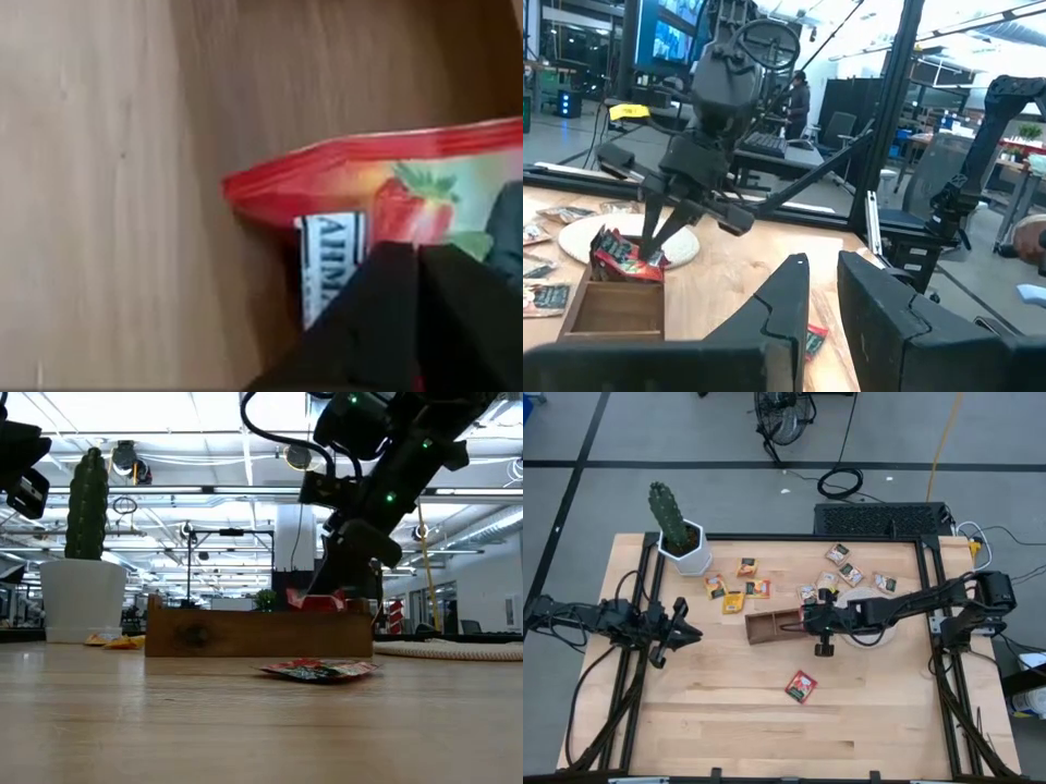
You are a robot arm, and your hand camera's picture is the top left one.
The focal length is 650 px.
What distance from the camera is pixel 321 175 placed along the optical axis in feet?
0.378

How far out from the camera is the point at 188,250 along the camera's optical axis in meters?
0.166

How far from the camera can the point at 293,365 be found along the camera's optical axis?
6.4 cm

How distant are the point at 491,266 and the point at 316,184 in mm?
34

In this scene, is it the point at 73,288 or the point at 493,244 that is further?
the point at 73,288

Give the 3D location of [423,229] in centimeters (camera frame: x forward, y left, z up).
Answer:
(11.2, -2.9, -0.6)

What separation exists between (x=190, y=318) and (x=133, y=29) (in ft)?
0.249

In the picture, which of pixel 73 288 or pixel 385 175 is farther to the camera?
pixel 73 288

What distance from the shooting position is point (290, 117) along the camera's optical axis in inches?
6.87

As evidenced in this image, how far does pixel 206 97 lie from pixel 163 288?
0.050 metres

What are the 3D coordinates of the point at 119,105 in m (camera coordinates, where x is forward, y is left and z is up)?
(0.169, 0.035, 0.023)

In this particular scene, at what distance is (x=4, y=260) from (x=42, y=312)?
0.015 metres

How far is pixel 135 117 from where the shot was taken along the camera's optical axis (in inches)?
6.67

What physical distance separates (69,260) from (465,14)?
130 millimetres

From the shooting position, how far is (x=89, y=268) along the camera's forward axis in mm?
162

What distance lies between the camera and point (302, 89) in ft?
0.578

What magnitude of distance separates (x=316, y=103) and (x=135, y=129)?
0.048 meters

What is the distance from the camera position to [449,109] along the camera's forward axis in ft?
0.593

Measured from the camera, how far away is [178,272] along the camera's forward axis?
165 mm

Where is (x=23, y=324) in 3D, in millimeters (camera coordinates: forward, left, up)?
(158, 53, -29)
